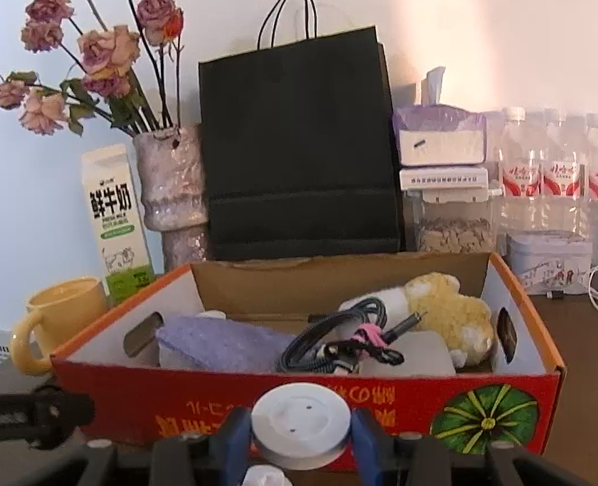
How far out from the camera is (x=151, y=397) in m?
0.241

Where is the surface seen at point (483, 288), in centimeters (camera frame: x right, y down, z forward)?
(18.5, 4.1, 39.6)

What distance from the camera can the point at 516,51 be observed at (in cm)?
51.3

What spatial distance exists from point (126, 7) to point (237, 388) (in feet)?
2.465

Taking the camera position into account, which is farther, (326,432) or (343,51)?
(343,51)

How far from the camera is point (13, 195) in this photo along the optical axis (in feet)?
2.869

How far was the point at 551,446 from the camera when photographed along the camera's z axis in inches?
8.37

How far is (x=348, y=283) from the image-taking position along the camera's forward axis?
1.413ft

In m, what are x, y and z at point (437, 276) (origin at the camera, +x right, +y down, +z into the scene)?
(0.123, 0.028, 0.366)

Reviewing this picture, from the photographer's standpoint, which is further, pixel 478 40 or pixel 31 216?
pixel 31 216

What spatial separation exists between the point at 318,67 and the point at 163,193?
27.6 centimetres

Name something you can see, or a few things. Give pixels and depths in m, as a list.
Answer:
- smooth white disc (300,425): 0.118 m

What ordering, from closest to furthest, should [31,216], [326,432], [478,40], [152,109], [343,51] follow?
[326,432], [343,51], [478,40], [152,109], [31,216]

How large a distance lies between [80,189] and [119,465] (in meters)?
0.853

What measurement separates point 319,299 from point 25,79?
1.984ft

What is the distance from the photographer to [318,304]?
445mm

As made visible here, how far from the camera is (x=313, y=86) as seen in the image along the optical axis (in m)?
0.506

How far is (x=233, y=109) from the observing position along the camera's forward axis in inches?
21.60
